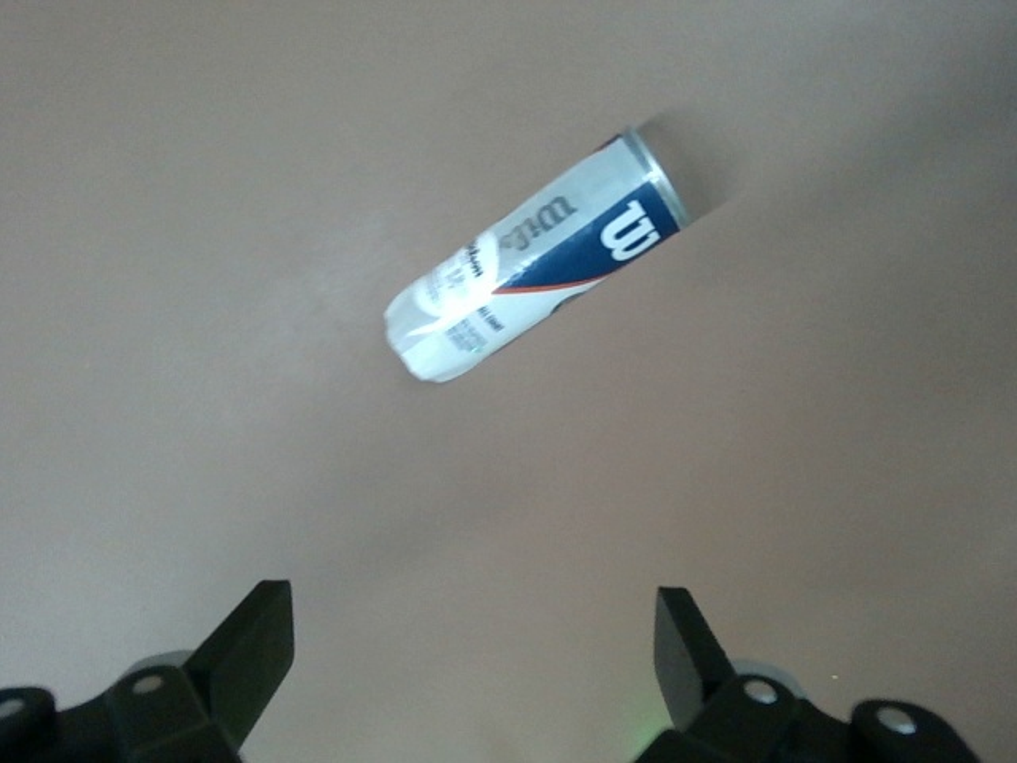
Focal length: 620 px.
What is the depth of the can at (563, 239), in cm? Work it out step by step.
Actual span ≈ 21.0 cm
Edge pixels: (396, 351), (663, 173)
Span in pixels = √((663 − 396)² + (351 − 173)²) = 321 px
Distance from the camera = focal length × actual span ÷ span in pixels = 620 × 21.0 ÷ 321 = 40.6 cm
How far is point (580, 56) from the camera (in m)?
0.415
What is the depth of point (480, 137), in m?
0.442
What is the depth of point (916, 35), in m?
0.384
